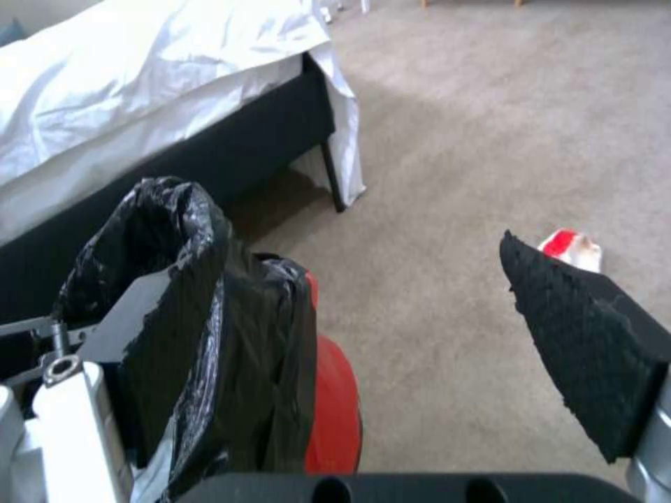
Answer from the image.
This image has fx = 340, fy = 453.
Please tell me whether the surface at (261, 232) or the wrapper at (574, 246) is farther from the camera.
=> The surface at (261, 232) is further.
What's the camera depth reading for the surface at (259, 219)?
=> The camera is 118.6cm from the surface at (259, 219).
Range to the surface at (390, 282)?
=> Depth: 80.6cm.
